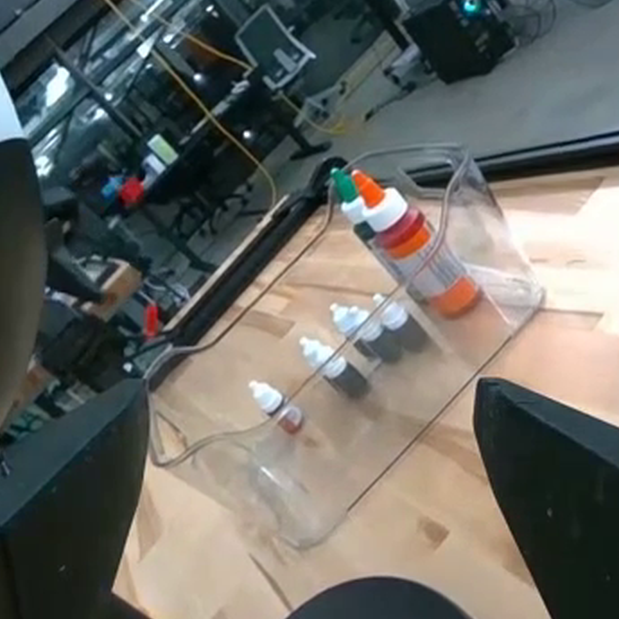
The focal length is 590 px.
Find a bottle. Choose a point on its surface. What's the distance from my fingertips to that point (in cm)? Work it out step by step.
Where the fingertips would meet: pixel (327, 410), depth ≈ 10.9 cm
Bottle: pixel (402, 226), depth ≈ 37.4 cm
Forward = object depth - fingertip depth = 37.4 - 10.9 = 26.5 cm
Right of the fingertips ≈ 7.4 cm
Down from the fingertips ≈ -7.2 cm
Total distance = √(forward² + right² + down²) = √(26.5² + 7.4² + (-7.2)²) = 28.4 cm
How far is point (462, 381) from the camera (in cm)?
36.0
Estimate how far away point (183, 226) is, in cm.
476.5
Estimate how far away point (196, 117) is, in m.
4.49
